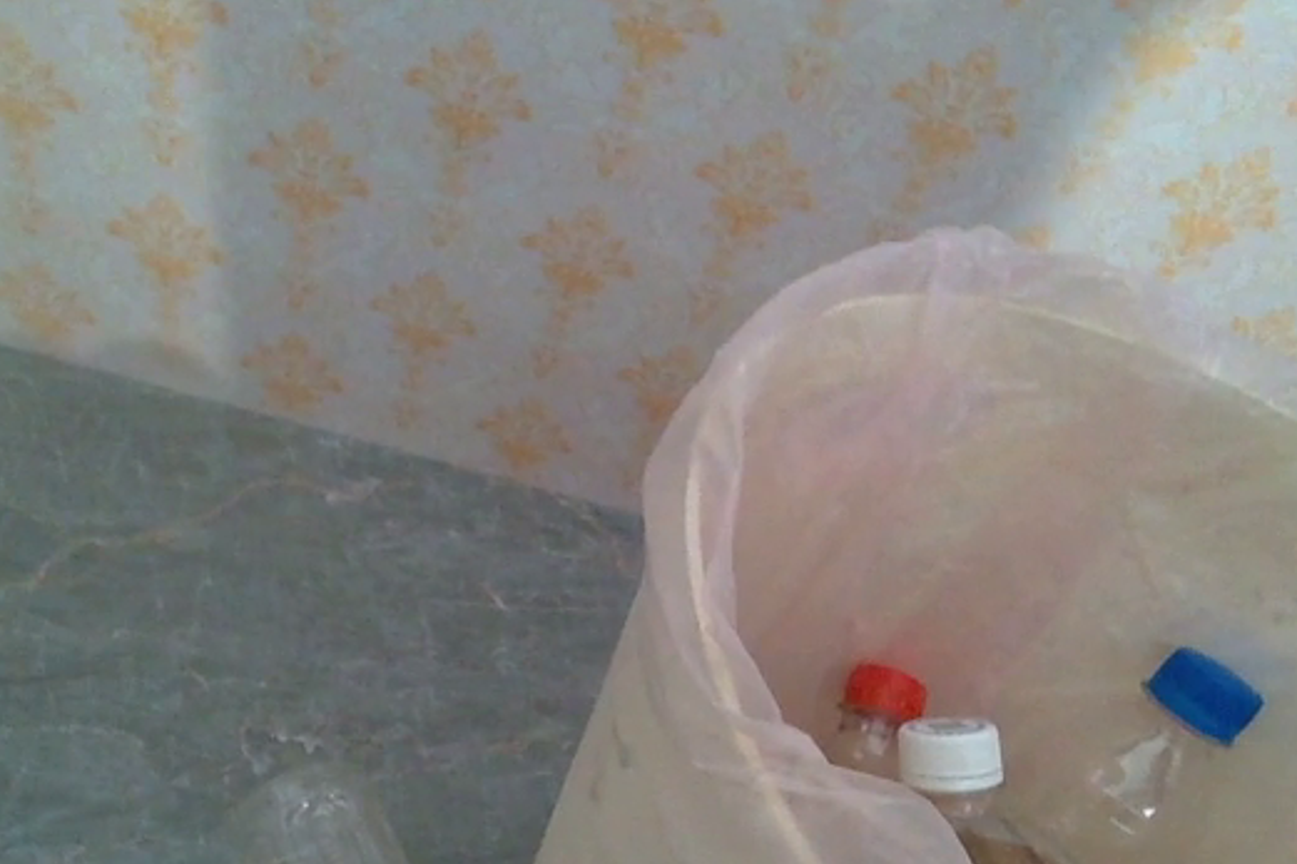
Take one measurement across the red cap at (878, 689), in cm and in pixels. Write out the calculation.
Real span ≈ 2.9 cm
Endpoints: (848, 683), (923, 699)
Span in the image = sqrt((923 - 848)^2 + (699 - 683)^2) = 77 px
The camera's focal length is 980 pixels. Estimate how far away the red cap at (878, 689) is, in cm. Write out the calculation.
Depth = focal length * real span / span in the image = 980 * 2.9 / 77 = 36.9 cm
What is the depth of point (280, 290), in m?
0.538
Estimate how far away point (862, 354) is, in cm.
26.0
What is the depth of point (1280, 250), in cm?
47.9
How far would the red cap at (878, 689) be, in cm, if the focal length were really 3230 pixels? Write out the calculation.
Depth = focal length * real span / span in the image = 3230 * 2.9 / 77 = 121.6 cm
